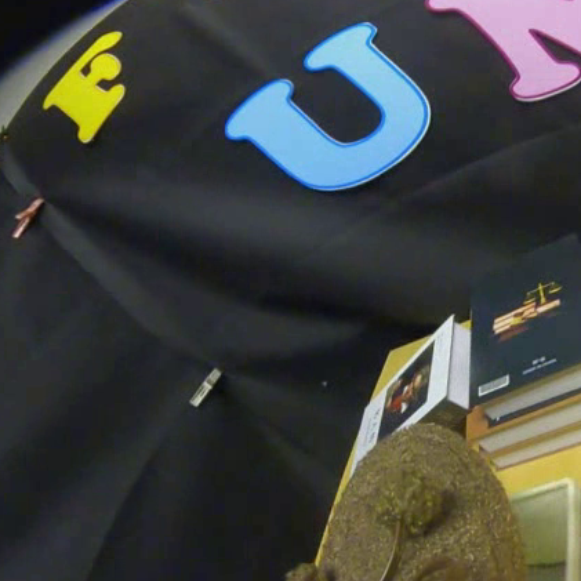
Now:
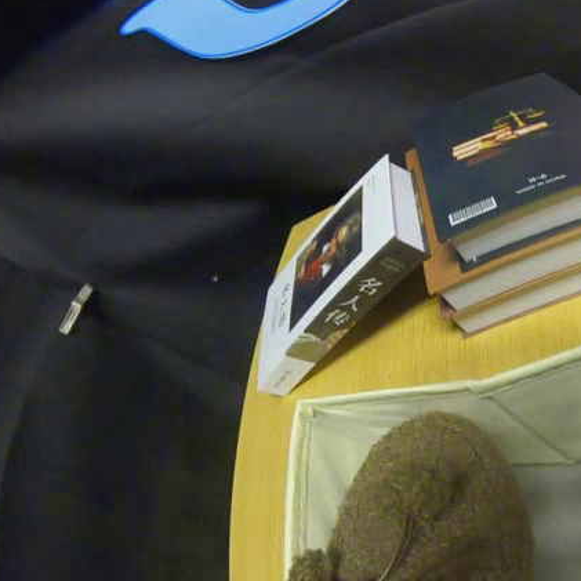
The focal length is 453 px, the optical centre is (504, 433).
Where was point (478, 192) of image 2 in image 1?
[500, 369]
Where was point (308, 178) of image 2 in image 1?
[399, 311]
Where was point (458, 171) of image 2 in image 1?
[493, 345]
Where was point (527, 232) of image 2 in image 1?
[533, 401]
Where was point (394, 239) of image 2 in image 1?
[445, 398]
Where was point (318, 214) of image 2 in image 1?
[406, 347]
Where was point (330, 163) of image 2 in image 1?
[417, 299]
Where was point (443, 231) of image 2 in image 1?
[475, 398]
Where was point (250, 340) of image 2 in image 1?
[347, 445]
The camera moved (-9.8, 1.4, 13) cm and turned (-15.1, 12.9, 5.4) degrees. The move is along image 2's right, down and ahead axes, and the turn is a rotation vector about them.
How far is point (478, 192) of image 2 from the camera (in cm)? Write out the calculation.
In image 1: (500, 369)
Lens distortion: too large to triangulate
Depth by eye ≈ 28.7 cm
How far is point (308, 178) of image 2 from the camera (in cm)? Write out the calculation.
In image 1: (399, 311)
Lens distortion: too large to triangulate
Depth by eye ≈ 57.1 cm
